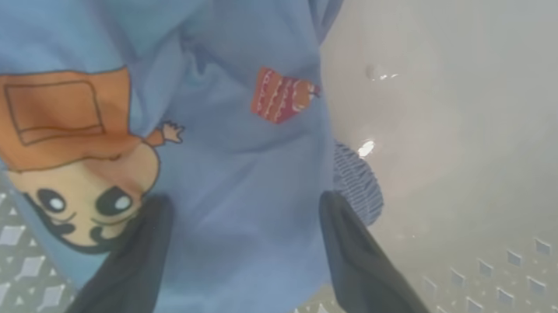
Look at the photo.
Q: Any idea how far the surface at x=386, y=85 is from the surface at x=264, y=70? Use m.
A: 0.070 metres
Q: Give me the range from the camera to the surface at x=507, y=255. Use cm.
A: 15.8 centimetres
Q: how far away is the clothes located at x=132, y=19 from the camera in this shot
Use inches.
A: 3.7 inches
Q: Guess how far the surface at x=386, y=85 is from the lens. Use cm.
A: 16.6 centimetres
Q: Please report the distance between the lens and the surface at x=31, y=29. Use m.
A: 0.088 metres
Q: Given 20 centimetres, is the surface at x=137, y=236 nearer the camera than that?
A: yes
